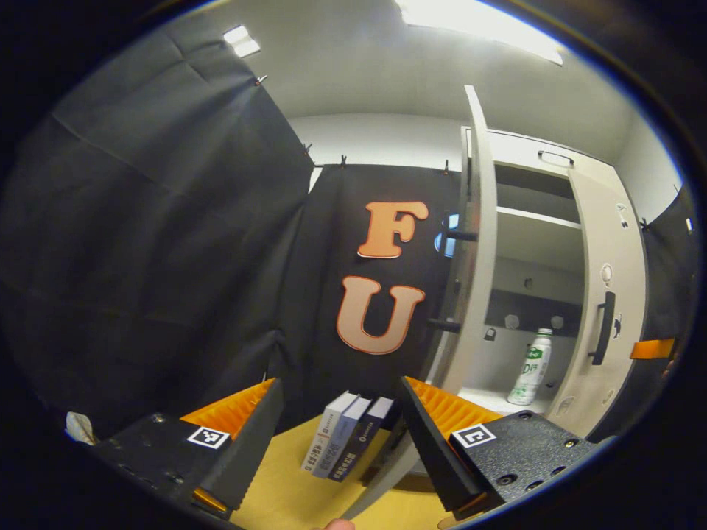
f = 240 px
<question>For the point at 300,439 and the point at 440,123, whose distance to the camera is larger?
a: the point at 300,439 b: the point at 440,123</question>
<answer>b: the point at 440,123</answer>
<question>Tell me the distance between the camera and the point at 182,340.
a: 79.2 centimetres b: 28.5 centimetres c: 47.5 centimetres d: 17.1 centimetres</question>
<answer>c: 47.5 centimetres</answer>
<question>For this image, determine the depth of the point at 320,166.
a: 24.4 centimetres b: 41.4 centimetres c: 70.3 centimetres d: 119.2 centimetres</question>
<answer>d: 119.2 centimetres</answer>
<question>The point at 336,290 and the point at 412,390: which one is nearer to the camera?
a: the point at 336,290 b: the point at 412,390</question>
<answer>b: the point at 412,390</answer>
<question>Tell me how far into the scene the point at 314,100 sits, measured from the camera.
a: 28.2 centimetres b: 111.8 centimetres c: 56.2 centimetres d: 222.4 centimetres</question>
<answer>d: 222.4 centimetres</answer>
